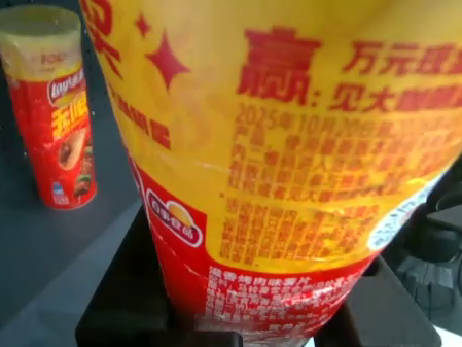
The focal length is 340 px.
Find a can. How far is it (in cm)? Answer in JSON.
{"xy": [35, 31], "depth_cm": 27.3}
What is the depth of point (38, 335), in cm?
30.0
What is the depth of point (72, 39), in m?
0.293
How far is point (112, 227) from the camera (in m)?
0.404
